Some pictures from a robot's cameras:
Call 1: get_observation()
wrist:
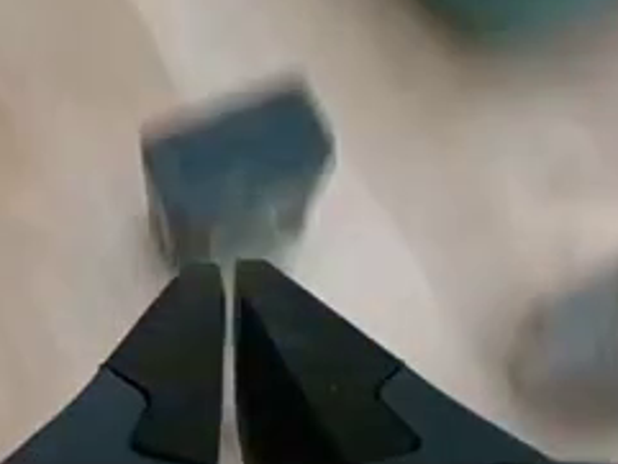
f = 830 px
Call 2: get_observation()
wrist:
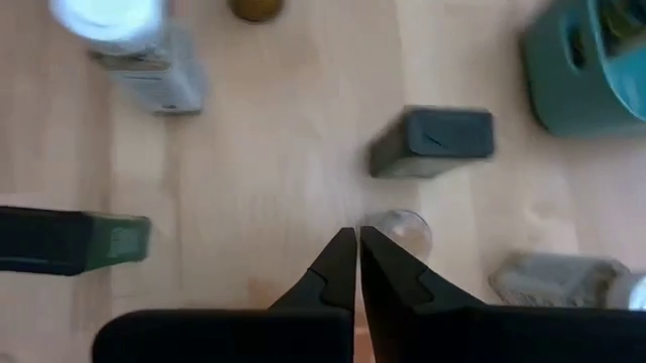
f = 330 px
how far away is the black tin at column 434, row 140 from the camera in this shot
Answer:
Estimated at 18.7 cm.
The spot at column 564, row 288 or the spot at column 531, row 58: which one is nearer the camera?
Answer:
The spot at column 564, row 288 is the nearer one.
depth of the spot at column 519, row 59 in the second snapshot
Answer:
The spot at column 519, row 59 in the second snapshot sits about 29.7 cm away.
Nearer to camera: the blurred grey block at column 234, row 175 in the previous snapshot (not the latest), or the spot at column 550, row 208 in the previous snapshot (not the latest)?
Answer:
The nearer one is the blurred grey block at column 234, row 175 in the previous snapshot (not the latest).
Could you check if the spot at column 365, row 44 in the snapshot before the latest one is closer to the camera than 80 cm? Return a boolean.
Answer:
True
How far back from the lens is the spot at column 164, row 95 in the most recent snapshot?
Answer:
Its depth is about 21.0 cm.
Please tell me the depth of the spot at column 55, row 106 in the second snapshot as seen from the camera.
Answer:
About 24.0 cm from the camera.
